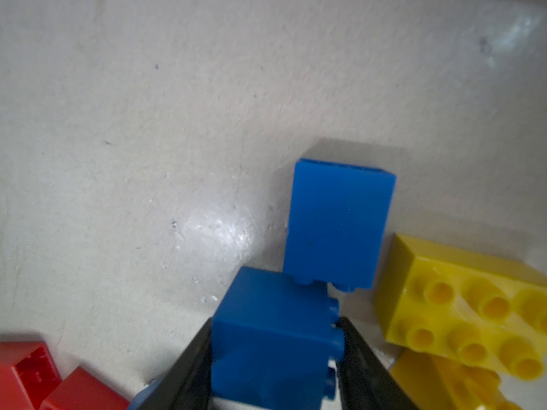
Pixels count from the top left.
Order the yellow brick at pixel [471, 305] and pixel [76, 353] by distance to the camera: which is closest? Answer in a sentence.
Comparing the yellow brick at pixel [471, 305] with pixel [76, 353], the nearer to the camera is the yellow brick at pixel [471, 305].
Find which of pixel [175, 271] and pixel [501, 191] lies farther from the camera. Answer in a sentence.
In terms of distance to the camera, between pixel [175, 271] and pixel [501, 191] the larger belongs to pixel [175, 271].
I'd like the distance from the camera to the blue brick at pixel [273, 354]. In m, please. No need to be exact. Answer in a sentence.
The distance between the lens and the blue brick at pixel [273, 354] is 0.08 m.
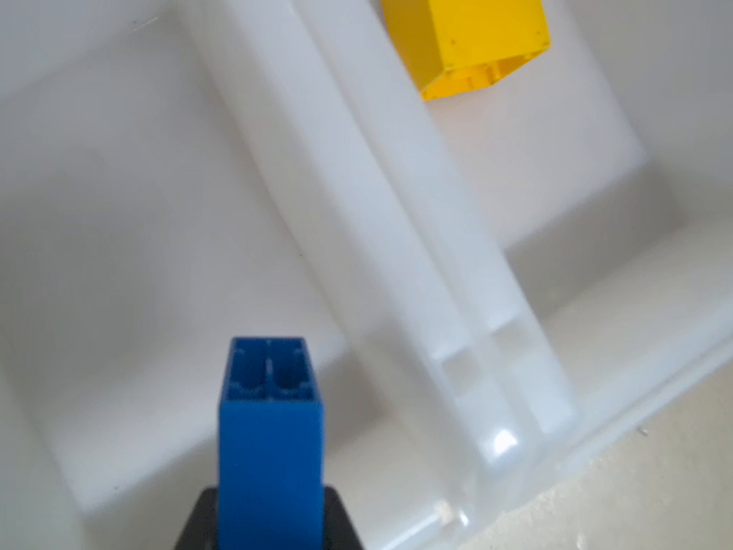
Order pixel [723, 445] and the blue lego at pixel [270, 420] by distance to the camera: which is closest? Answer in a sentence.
Comparing pixel [723, 445] with the blue lego at pixel [270, 420], the nearer to the camera is the blue lego at pixel [270, 420].
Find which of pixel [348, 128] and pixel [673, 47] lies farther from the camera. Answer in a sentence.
In terms of distance to the camera, between pixel [348, 128] and pixel [673, 47] the larger belongs to pixel [673, 47].
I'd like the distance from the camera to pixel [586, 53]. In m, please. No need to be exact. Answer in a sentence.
The distance between the lens and pixel [586, 53] is 0.18 m.
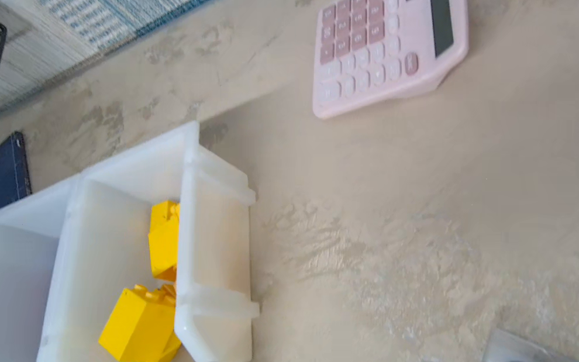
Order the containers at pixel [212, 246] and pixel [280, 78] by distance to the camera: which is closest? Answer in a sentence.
Comparing the containers at pixel [212, 246] with pixel [280, 78], the nearer to the camera is the containers at pixel [212, 246].
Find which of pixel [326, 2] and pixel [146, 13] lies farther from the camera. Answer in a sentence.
In terms of distance to the camera, between pixel [326, 2] and pixel [146, 13] the larger belongs to pixel [146, 13].
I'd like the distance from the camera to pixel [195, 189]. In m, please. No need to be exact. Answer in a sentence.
The distance between the lens and pixel [195, 189] is 0.29 m.
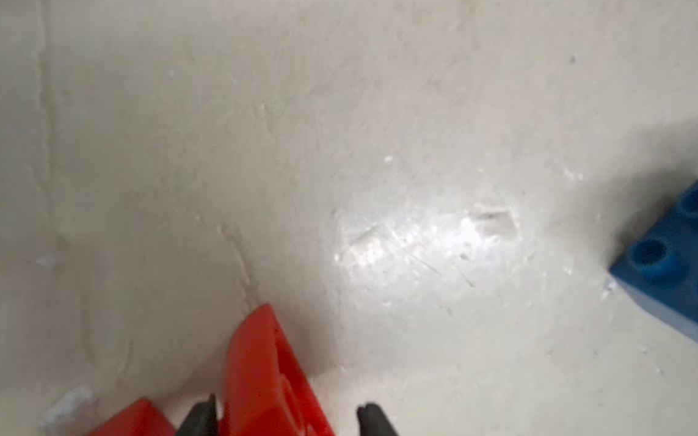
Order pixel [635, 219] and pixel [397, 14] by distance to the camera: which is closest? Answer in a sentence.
Comparing pixel [635, 219] with pixel [397, 14], the nearer to the camera is pixel [397, 14].
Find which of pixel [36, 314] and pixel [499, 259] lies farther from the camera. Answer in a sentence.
In terms of distance to the camera, between pixel [36, 314] and pixel [499, 259] the larger belongs to pixel [499, 259].
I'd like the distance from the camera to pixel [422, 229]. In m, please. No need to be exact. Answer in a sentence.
The distance between the lens and pixel [422, 229] is 0.11 m.
